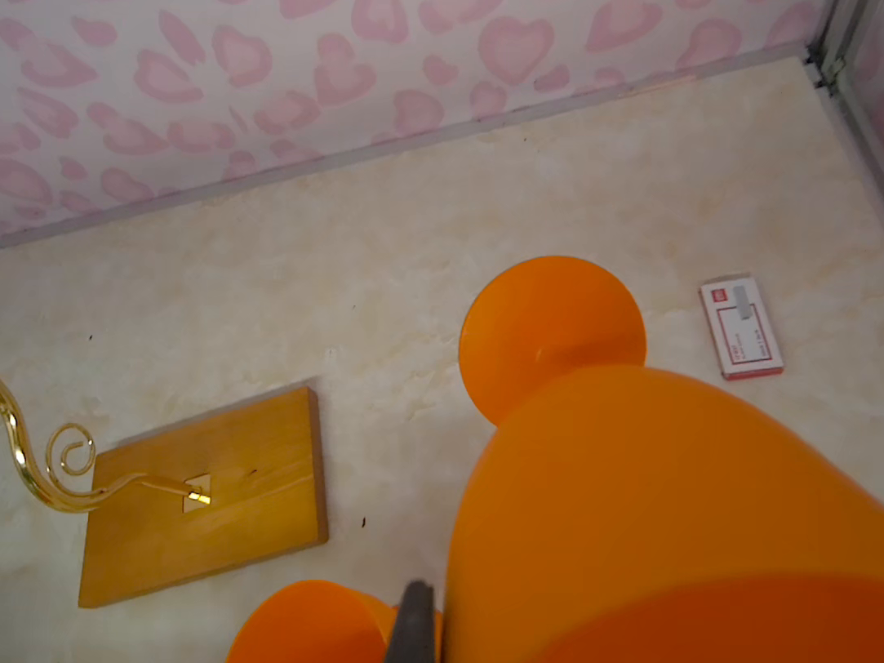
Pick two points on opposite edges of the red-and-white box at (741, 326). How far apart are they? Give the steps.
Real size ~ 7.4 cm
Endpoints: (728, 277), (755, 376)
Apparent size = sqrt((755 - 728)**2 + (376 - 277)**2) = 103 px
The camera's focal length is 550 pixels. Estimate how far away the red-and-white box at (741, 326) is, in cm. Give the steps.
Depth = focal length * real size / apparent size = 550 * 7.4 / 103 = 39.5 cm
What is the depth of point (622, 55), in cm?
54.9
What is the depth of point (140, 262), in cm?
63.1
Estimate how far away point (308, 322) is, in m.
0.530
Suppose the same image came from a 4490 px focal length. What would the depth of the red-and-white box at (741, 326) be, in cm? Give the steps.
Depth = focal length * real size / apparent size = 4490 * 7.4 / 103 = 322.6 cm
